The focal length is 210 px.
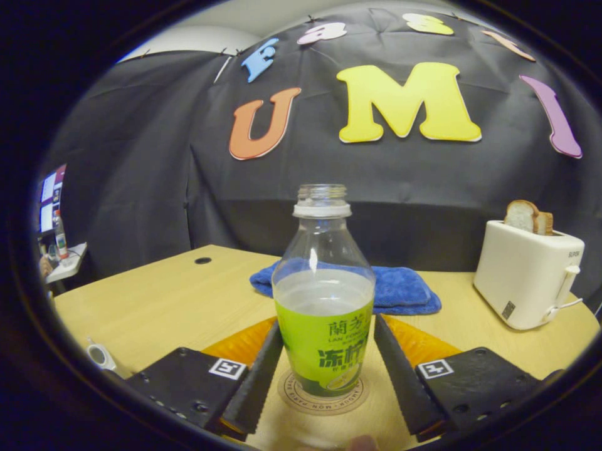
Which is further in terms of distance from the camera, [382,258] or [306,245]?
[382,258]

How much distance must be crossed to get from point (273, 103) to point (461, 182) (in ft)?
2.090

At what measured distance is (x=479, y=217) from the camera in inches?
13.85

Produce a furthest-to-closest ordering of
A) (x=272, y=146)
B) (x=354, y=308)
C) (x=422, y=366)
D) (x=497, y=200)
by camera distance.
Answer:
(x=272, y=146), (x=497, y=200), (x=354, y=308), (x=422, y=366)

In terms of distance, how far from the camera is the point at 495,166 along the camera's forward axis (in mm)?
302

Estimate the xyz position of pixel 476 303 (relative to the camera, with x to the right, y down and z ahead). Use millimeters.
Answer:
(308, 151, 243)

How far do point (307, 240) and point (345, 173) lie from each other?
1.435 feet

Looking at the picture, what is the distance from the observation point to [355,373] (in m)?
0.116

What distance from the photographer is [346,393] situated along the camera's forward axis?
11.9 centimetres

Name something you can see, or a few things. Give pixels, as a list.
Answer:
- coaster (322, 403)
- upright water bottle (324, 300)

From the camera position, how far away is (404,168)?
0.433 meters

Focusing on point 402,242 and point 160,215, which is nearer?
point 402,242

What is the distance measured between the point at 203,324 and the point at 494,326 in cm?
44.7

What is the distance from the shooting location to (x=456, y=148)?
1.161 ft

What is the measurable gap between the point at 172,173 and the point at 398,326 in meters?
0.989

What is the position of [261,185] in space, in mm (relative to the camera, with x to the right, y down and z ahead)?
(-122, -141, 623)

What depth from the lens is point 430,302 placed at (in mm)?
261

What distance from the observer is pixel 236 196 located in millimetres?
660
